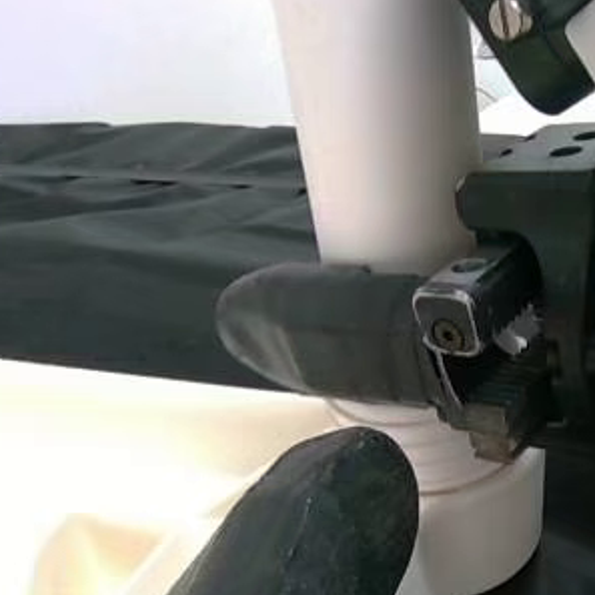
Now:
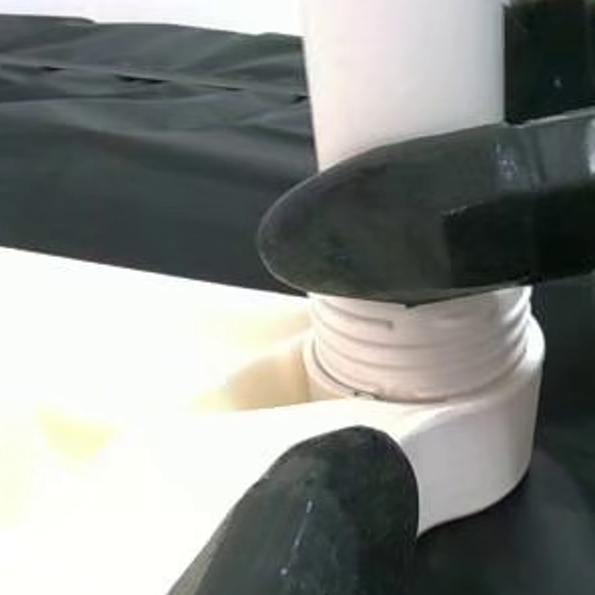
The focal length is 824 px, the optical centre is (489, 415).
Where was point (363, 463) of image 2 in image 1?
on the gripper
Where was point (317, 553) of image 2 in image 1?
on the gripper
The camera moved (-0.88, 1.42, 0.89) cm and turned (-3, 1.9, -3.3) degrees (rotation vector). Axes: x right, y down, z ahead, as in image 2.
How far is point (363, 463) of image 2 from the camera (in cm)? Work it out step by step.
Match in image 1: it moves with the camera, so can't triangulate
Depth by eye ≈ 8.8 cm
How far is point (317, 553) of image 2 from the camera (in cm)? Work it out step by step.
Match in image 1: it moves with the camera, so can't triangulate
Depth by eye ≈ 6.8 cm
